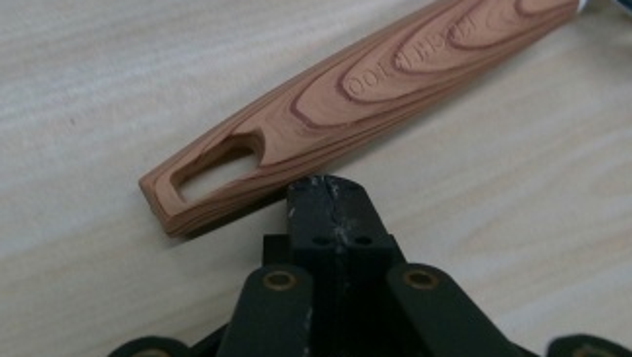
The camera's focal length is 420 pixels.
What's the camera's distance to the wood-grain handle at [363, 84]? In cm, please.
13.2 centimeters.

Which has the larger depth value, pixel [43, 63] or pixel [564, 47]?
Pixel [564, 47].

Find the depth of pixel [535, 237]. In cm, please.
15.9 centimeters.

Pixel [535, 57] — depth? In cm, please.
16.4 centimeters.

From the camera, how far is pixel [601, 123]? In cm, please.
16.9 centimeters.

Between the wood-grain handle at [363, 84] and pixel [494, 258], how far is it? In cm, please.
7.9 centimeters.

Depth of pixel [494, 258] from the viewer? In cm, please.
15.5 centimeters.

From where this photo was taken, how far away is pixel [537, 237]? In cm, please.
15.9 centimeters.

